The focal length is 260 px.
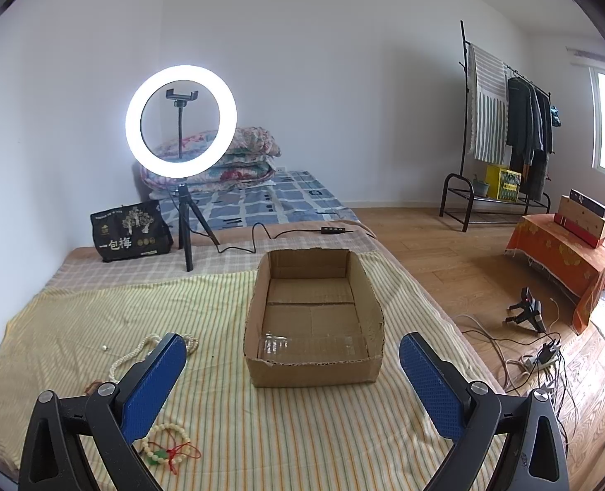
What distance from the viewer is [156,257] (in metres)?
0.591

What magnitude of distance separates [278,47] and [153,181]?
1.193 meters

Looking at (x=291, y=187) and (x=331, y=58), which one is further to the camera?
(x=331, y=58)

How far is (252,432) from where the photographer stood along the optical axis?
0.732ft

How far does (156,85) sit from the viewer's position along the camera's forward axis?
0.389 metres

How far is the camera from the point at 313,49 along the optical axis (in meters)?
1.369

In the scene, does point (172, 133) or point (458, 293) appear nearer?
point (458, 293)

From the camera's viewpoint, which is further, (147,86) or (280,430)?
(147,86)

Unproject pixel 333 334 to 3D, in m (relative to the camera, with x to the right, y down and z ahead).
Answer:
(0.047, 0.131, 0.361)

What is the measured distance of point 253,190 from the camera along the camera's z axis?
124.2cm

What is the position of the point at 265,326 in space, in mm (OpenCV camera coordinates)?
(-57, 125, 378)

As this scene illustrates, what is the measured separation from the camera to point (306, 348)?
33.5cm

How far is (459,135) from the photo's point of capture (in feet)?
5.812

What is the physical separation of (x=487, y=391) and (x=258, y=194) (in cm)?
118.4

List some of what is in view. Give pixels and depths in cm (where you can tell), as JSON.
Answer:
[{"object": "clothes rack", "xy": [505, 110]}, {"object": "bead bracelet", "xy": [166, 445]}, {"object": "orange-covered stand", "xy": [563, 251]}, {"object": "empty cardboard box", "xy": [315, 317], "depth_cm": 39.6}]

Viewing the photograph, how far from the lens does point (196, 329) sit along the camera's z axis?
371mm

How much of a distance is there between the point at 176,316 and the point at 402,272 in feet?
1.482

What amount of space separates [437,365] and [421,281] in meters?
1.096
